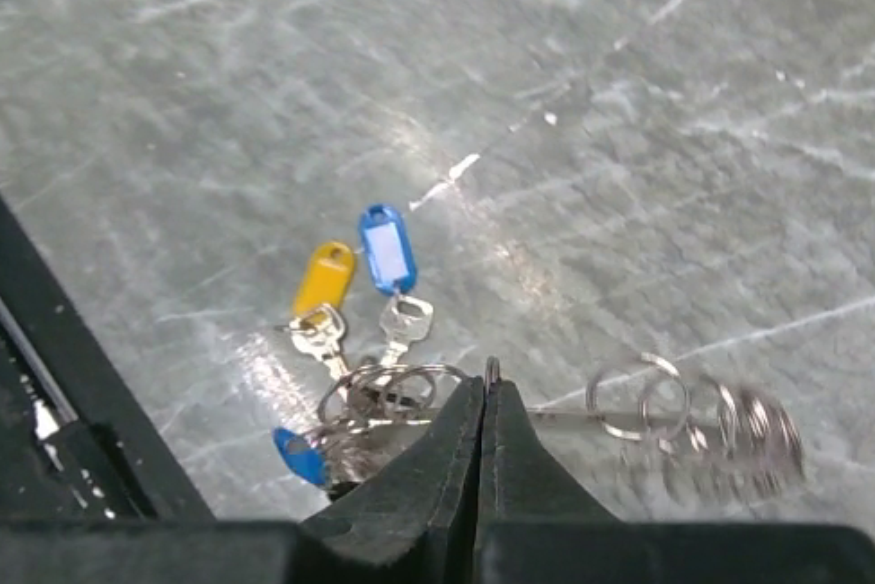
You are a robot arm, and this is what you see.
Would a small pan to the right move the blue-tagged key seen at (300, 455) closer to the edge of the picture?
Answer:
yes
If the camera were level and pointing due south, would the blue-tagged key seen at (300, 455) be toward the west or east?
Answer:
east
